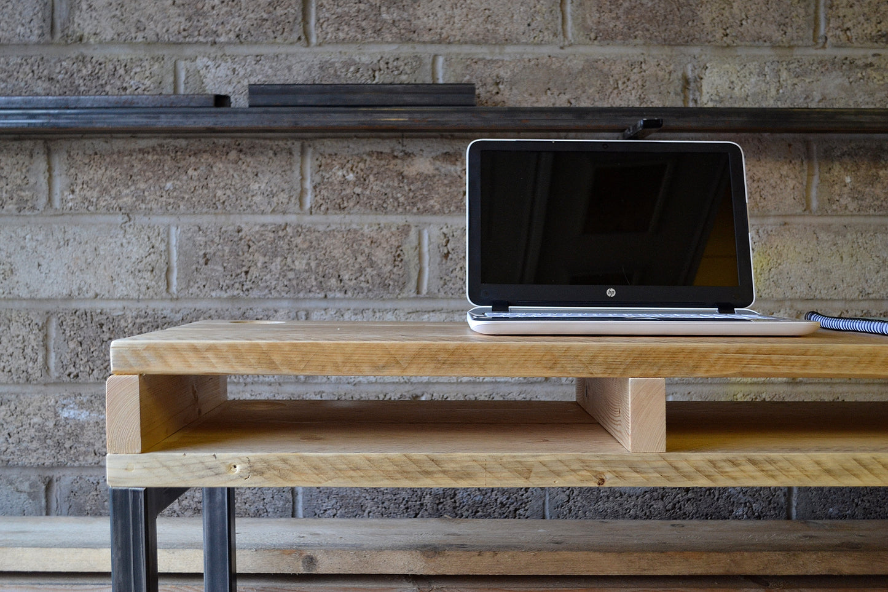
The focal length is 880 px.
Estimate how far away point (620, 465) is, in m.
0.962
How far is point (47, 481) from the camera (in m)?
1.561
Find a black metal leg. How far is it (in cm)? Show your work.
Position in the image: (219, 540)
Edge pixels: (217, 487), (219, 591)
Apparent size = sqrt((219 - 217)^2 + (591 - 487)^2) = 104 px
True size ≈ 14.0 cm
Distance = focal length * true size / apparent size = 880 * 14.0 / 104 = 118.5 cm
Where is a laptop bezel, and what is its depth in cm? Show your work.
Position in the image: (602, 291)
Edge pixels: (469, 229), (748, 245)
Apparent size = sqrt((748 - 469)^2 + (245 - 229)^2) = 279 px
True size ≈ 37.4 cm
Distance = focal length * true size / apparent size = 880 * 37.4 / 279 = 118.0 cm
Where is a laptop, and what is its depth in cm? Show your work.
Position in the image: (612, 238)
Edge pixels: (469, 219), (818, 326)
Apparent size = sqrt((818 - 469)^2 + (326 - 219)^2) = 365 px
True size ≈ 49.2 cm
Distance = focal length * true size / apparent size = 880 * 49.2 / 365 = 118.6 cm
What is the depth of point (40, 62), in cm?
155.7
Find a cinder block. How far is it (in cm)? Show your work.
Position in the image: (299, 72)
Edge pixels: (184, 75), (431, 65)
Apparent size = sqrt((431 - 184)^2 + (75 - 65)^2) = 247 px
True size ≈ 43.6 cm
Distance = focal length * true size / apparent size = 880 * 43.6 / 247 = 155.3 cm
